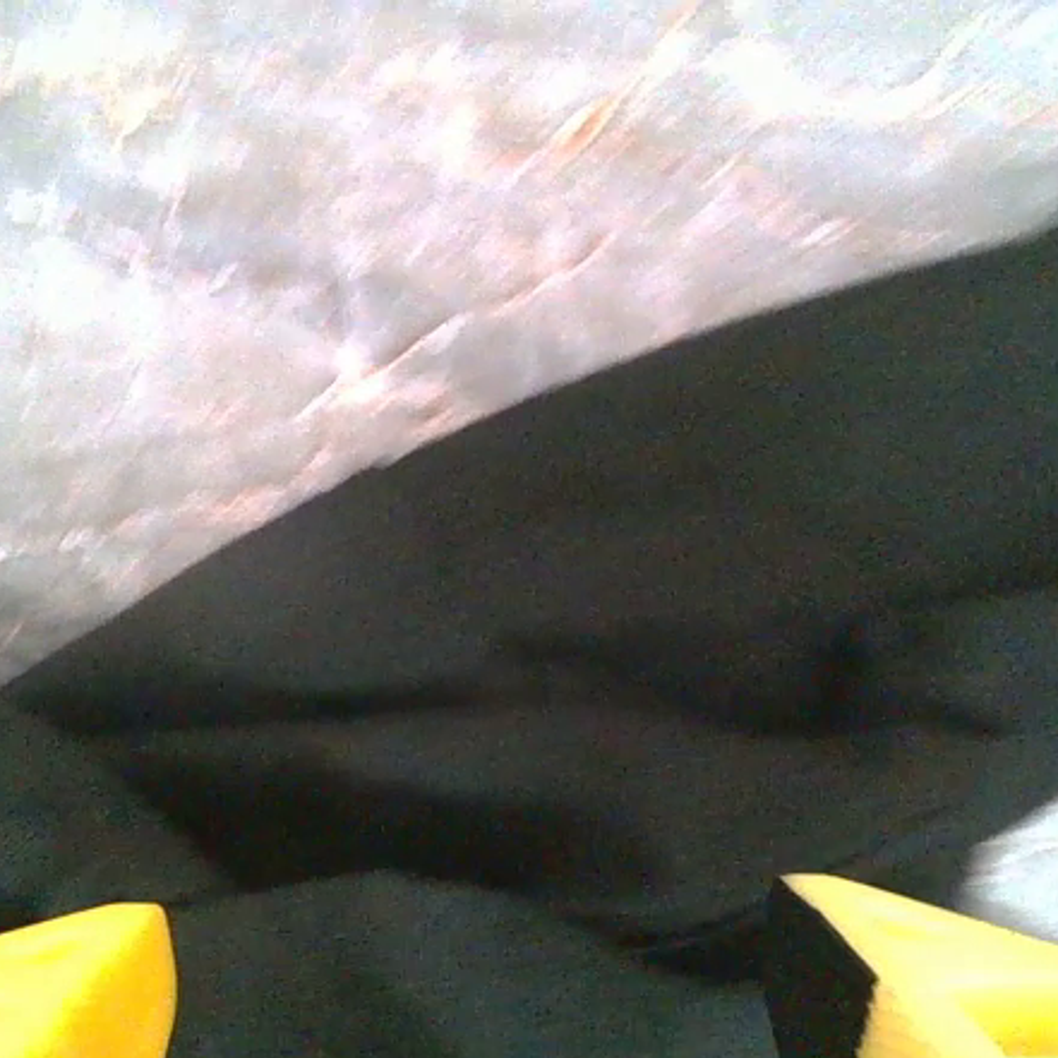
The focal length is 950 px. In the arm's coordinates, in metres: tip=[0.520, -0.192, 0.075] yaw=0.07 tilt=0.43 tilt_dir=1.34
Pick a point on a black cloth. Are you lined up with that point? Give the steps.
Black cloth: at (461, 761)
Where the gripper would land: (427, 805)
Gap right in the image ≈ 0.005 m
Gap up in the image ≈ 0.006 m
Image right, in the arm's axes = (cos(yaw), sin(yaw)) = (cos(0.07), sin(0.07)) = (0.998, 0.070)
Image up, in the arm's axes = (-sin(yaw), cos(yaw)) = (-0.070, 0.998)
Move = gap right * image right + gap up * image up = 0.005 * (0.998, 0.070) + 0.006 * (-0.070, 0.998) = (0.005, 0.006) m
New position = tip + move = (0.520, -0.192) + (0.005, 0.006) = (0.525, -0.186) m
Distance to move = sqrt(0.005^2 + 0.006^2) = 0.008 m
Lined up (within 0.02 m)? 0.008 < 0.02, so yes
